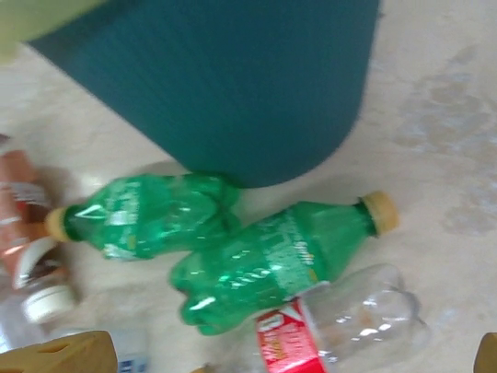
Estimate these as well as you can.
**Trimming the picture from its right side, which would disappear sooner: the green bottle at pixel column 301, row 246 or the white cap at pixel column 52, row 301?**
the green bottle

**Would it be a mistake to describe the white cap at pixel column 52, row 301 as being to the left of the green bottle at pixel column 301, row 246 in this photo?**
no

